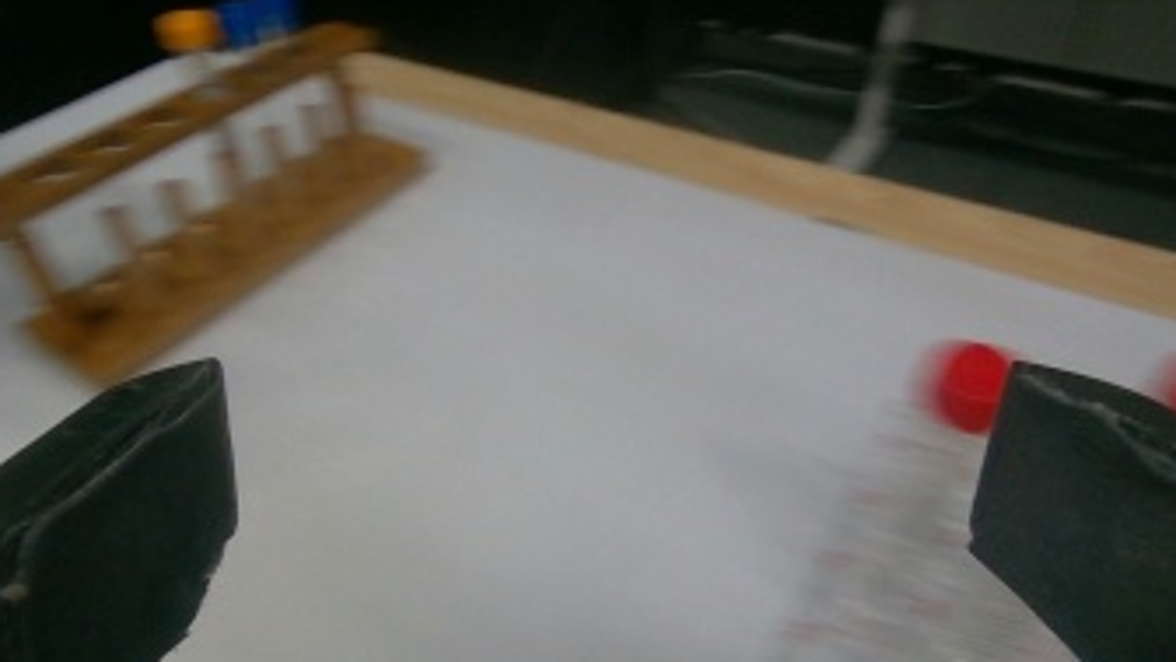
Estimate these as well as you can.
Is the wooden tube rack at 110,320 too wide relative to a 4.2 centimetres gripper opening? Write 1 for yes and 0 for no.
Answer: 1
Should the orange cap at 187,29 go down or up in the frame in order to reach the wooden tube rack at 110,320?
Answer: down
